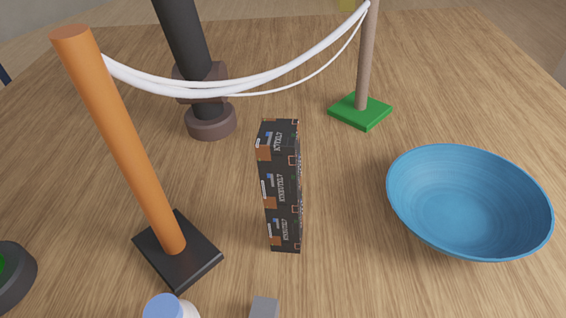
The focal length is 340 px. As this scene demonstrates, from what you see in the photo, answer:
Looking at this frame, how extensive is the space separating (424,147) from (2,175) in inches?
26.49

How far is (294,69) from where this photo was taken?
77.4cm

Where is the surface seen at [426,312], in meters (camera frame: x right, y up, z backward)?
(0.154, -0.165, -0.368)

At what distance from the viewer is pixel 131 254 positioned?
0.44 metres

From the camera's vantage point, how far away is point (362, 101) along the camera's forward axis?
0.60 metres

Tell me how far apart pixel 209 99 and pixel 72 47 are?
314 mm

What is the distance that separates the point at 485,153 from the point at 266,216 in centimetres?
31.6

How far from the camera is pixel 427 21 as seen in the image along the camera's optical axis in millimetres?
919

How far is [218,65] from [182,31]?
8.6 cm

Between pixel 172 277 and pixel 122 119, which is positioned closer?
pixel 122 119

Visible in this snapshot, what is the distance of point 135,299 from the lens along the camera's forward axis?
0.40 m

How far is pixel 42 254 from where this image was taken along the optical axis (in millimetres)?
453

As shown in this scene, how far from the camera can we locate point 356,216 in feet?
1.53

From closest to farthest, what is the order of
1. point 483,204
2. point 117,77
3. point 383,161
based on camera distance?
1. point 117,77
2. point 483,204
3. point 383,161

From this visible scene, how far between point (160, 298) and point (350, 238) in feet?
0.79

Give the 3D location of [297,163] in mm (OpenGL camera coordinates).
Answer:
(15, -5, -344)

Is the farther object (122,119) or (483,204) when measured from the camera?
(483,204)

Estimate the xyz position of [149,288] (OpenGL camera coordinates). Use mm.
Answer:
(-159, -154, -409)

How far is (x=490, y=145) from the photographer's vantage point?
1.809ft

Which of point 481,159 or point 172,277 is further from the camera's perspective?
point 481,159

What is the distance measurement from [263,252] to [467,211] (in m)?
0.27

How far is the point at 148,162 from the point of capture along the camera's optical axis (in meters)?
0.34

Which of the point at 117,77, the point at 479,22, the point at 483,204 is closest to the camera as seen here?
the point at 117,77
